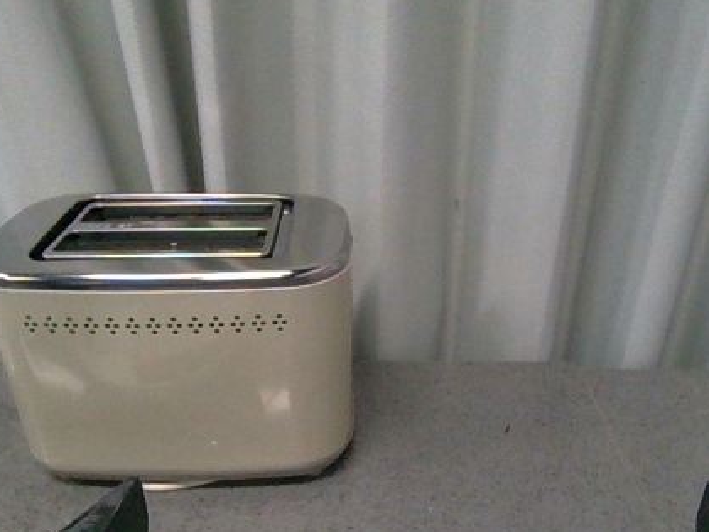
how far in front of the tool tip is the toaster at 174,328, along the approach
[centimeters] 30.2 cm.
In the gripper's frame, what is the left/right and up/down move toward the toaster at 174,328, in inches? Left: 4.9 in / down: 5.4 in.
